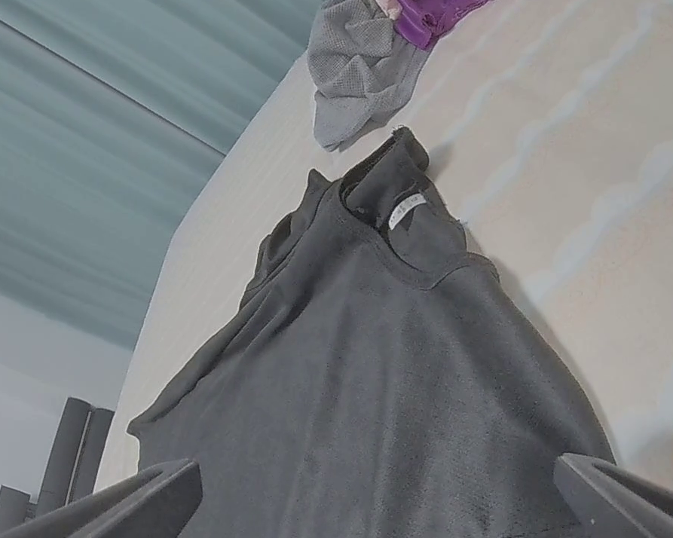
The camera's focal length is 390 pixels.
depth to point (661,457):
92 millimetres
measured depth of point (496,270):
183 millimetres
point (166,225) depth:
1926 millimetres
est. distance point (471,442) to point (180,503):
118 millimetres
depth at point (471,442):
150 millimetres
estimated depth of point (599,120):
170 millimetres
